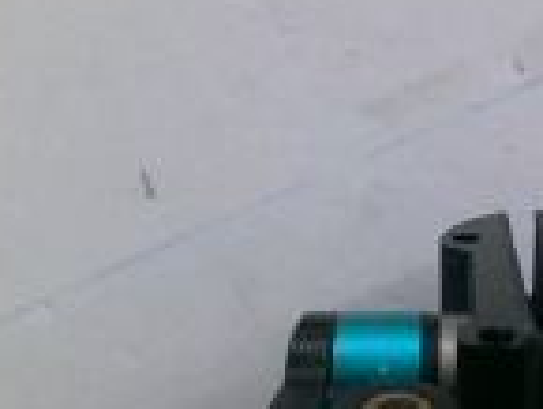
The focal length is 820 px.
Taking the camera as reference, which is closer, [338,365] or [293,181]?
[338,365]

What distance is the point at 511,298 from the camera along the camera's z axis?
82 mm

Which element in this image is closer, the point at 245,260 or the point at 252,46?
the point at 245,260

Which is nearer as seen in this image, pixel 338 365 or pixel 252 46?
pixel 338 365

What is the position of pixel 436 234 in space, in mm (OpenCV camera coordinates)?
(26, 5, 125)

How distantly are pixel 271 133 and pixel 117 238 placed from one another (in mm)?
30

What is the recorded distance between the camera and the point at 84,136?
146 millimetres

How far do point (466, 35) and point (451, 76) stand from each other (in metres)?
0.01

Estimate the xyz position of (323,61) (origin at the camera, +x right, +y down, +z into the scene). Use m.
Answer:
(0.010, -0.025, 0.148)

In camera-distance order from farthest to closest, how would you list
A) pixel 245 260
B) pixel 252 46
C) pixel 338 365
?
1. pixel 252 46
2. pixel 245 260
3. pixel 338 365

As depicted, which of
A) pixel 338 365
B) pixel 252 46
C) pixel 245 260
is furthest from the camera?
pixel 252 46

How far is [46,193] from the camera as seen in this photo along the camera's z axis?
0.14 metres

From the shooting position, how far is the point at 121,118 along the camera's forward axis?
148 mm

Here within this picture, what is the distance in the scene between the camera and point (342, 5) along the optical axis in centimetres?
15.5

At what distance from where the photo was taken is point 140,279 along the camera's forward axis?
13.0 centimetres

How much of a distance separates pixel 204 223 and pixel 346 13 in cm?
4.9

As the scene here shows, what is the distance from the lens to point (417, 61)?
14.5cm

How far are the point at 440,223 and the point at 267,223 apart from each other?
27 mm

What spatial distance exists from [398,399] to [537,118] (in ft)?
0.25

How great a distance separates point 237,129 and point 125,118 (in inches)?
0.76

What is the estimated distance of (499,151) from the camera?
5.19 inches

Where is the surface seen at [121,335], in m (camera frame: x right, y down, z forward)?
(-0.021, 0.019, 0.125)

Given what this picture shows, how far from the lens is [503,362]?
0.245ft
